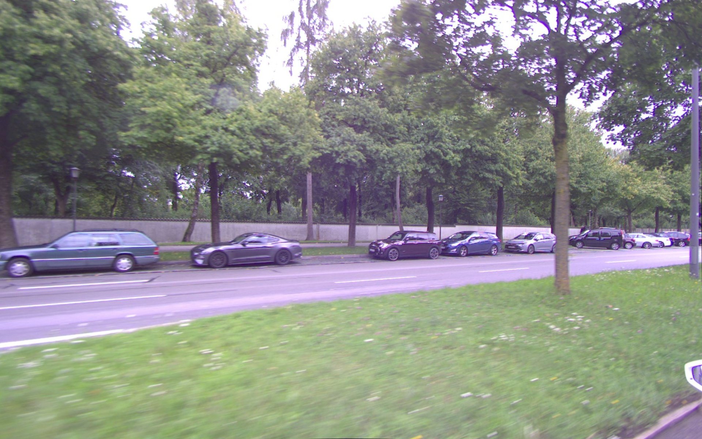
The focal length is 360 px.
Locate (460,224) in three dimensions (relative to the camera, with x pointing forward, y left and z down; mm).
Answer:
(43386, -12921, 235)

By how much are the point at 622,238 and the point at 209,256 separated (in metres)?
36.6

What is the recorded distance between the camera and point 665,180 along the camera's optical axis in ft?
147

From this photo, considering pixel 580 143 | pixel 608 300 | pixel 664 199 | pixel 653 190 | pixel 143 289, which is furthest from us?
pixel 664 199

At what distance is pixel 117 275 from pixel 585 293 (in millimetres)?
12716

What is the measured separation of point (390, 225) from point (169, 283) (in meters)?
29.6

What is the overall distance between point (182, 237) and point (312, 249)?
10860 mm

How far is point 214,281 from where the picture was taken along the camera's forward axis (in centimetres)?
995

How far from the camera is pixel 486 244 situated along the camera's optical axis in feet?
74.0

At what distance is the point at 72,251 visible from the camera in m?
12.1

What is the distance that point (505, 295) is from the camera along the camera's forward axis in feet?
20.7

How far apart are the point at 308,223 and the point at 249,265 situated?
16535 millimetres

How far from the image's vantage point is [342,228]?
34.6 metres

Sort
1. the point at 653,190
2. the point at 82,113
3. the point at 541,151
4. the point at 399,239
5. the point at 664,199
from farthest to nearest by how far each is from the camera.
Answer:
the point at 664,199, the point at 653,190, the point at 541,151, the point at 399,239, the point at 82,113

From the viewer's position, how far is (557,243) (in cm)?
632

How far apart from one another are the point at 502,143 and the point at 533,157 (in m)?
5.67

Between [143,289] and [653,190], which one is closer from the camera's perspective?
[143,289]

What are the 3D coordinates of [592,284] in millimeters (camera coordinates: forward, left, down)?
(7111, -4707, 1184)

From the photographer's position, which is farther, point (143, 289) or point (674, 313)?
point (143, 289)

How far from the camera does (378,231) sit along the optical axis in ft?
121

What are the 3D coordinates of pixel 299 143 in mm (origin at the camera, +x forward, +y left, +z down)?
(14802, 2244, -3104)

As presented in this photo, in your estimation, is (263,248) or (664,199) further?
(664,199)

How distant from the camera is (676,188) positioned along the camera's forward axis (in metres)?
44.6
